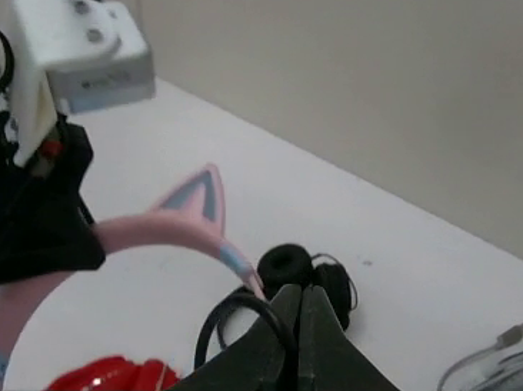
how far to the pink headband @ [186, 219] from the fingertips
~201 millimetres
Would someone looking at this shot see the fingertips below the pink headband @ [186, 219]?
yes
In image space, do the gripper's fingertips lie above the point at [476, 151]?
no
